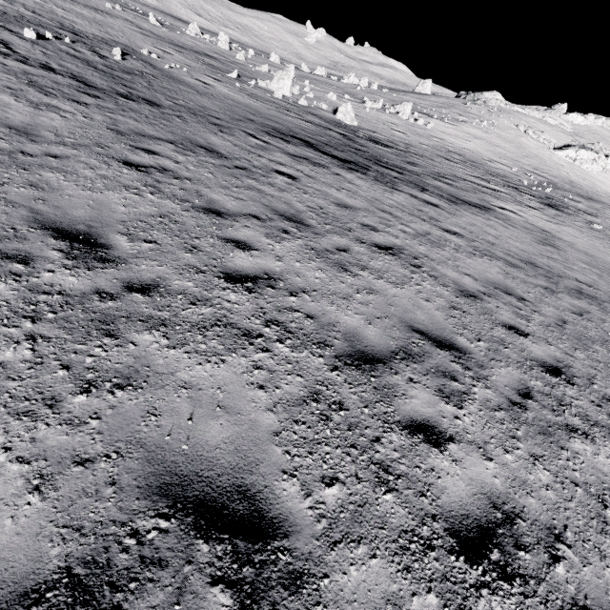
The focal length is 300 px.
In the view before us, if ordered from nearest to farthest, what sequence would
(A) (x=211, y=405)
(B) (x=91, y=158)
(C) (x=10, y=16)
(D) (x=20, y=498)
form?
1. (D) (x=20, y=498)
2. (A) (x=211, y=405)
3. (B) (x=91, y=158)
4. (C) (x=10, y=16)

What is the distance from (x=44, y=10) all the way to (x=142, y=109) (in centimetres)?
1648

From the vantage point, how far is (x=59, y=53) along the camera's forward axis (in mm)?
11625

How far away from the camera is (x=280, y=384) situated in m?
3.46

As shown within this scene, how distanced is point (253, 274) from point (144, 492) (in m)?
3.23

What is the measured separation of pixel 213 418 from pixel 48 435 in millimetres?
1255

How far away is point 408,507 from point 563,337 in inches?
248

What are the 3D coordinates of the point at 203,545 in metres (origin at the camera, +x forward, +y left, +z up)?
(2.20, 0.73, -1.74)

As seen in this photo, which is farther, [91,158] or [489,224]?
[489,224]

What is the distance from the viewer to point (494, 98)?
58.2 metres

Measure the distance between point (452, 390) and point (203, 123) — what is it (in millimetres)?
11419

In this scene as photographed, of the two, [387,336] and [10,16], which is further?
[10,16]

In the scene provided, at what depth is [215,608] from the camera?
1.99m

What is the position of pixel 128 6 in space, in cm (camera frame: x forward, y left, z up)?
(3566, 2067, 3493)

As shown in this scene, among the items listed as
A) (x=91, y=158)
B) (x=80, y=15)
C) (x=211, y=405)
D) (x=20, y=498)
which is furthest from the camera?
(x=80, y=15)

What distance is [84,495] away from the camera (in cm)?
220

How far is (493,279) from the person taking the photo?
8.16 metres

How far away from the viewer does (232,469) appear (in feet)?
8.66

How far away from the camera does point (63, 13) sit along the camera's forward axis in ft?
61.4

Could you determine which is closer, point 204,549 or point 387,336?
point 204,549

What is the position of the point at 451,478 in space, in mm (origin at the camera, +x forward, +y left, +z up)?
(3244, -1556, -1850)

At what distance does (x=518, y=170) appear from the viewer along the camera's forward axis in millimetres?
31406

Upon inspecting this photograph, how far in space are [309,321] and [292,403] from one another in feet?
4.63
